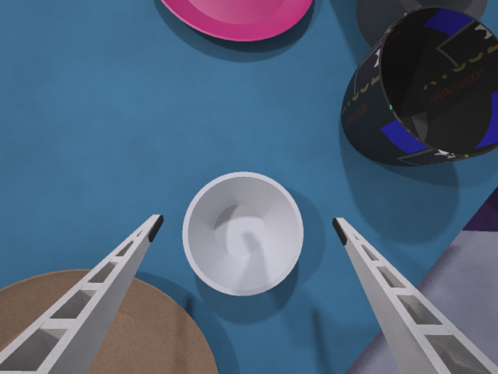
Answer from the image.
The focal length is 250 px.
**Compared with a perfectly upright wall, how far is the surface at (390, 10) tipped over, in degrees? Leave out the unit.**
0

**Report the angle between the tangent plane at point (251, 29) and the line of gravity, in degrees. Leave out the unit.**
71

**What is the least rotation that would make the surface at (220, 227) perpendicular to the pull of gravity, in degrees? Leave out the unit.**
0

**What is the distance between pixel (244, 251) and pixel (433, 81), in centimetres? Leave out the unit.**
24.3

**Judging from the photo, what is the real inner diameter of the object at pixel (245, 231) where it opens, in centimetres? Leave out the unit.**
8.2

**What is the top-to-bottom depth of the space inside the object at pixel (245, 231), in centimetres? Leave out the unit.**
3.4

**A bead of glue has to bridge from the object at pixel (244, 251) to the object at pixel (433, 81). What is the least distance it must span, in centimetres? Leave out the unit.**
8.1

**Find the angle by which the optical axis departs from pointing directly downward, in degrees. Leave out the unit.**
12

